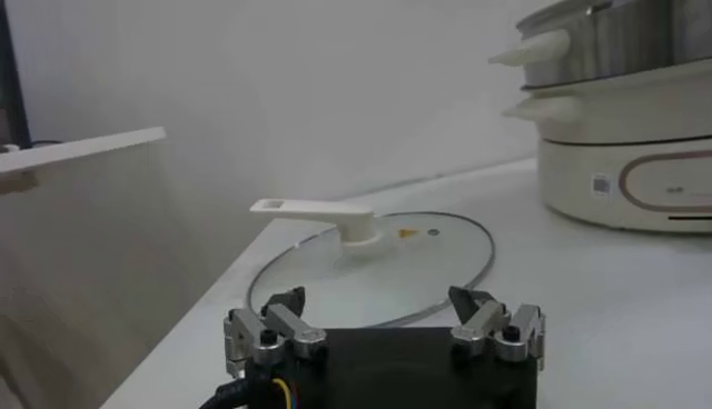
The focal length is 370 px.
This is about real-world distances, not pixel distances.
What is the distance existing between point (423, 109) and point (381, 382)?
0.629m

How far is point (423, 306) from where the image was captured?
32.5 cm

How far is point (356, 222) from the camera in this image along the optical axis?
424 mm

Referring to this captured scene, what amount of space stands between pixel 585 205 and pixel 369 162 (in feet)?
1.418

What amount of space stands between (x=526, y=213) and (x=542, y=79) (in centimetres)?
16.8

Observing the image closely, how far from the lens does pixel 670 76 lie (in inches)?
11.10

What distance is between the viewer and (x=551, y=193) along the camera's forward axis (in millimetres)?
427

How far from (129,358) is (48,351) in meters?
0.233

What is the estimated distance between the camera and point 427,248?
17.03 inches

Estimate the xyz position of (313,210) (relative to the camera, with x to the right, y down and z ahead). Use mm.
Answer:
(-49, 0, 421)

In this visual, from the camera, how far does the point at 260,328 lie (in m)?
0.172

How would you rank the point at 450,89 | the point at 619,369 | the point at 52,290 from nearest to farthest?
the point at 619,369, the point at 450,89, the point at 52,290

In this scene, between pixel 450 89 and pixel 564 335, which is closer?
pixel 564 335

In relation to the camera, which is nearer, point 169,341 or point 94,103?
point 169,341

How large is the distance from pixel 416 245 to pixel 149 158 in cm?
63.6

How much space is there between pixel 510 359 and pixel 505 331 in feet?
0.039

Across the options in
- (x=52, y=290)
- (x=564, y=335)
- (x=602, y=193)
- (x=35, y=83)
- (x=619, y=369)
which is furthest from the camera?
(x=52, y=290)

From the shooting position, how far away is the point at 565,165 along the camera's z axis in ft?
1.274

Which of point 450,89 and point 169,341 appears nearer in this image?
point 169,341

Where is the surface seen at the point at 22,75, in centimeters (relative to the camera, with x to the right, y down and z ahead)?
(-68.3, -27.8, 74.7)

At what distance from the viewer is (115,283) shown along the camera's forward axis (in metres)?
0.897

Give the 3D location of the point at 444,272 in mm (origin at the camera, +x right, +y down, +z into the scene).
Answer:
(89, 63, 370)

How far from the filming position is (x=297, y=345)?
0.158 metres
